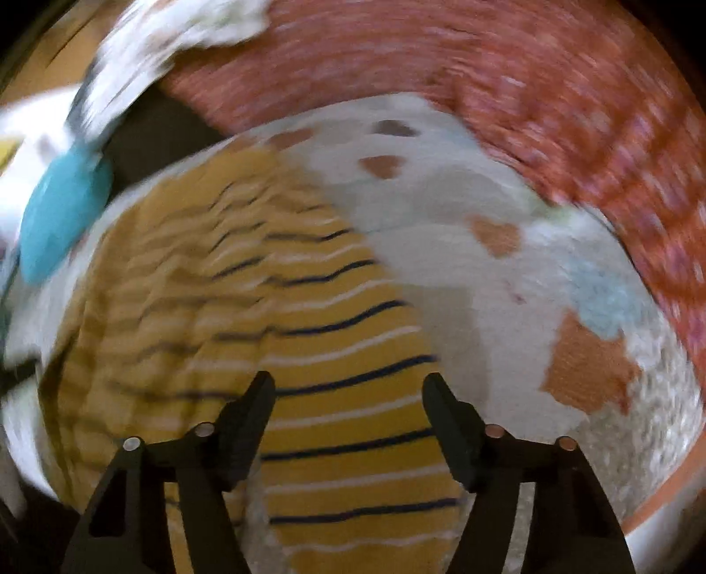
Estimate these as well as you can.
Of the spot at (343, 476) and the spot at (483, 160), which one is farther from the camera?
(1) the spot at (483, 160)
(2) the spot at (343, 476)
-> 1
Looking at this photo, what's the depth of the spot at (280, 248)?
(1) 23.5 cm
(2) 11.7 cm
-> 1
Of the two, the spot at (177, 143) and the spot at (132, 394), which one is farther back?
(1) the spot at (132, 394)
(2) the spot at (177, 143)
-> 2
